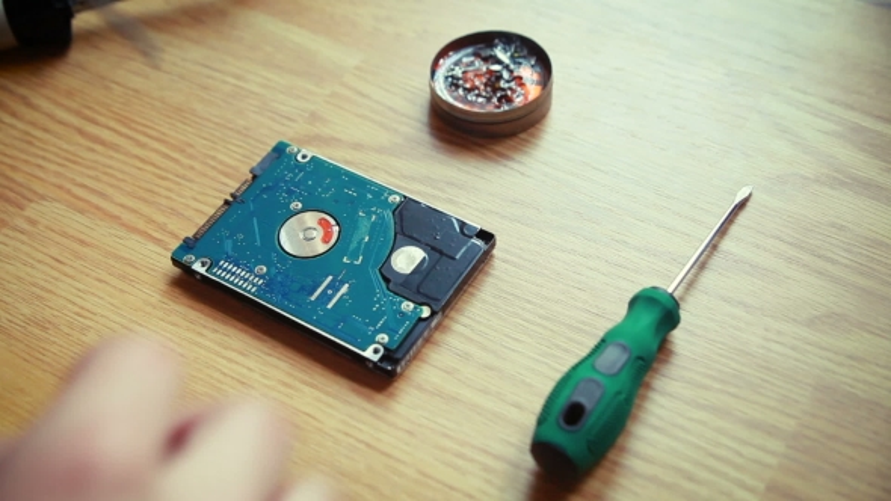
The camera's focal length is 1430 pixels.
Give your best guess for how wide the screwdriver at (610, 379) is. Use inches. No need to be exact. About 1 in.
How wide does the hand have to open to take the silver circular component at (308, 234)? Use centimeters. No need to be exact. About 3 cm.
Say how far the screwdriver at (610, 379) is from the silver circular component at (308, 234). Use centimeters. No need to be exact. About 15 cm.
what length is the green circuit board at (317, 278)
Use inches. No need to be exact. About 4 in.
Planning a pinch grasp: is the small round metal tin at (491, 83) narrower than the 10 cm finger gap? Yes.
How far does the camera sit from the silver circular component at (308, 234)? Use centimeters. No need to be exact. About 61 cm.
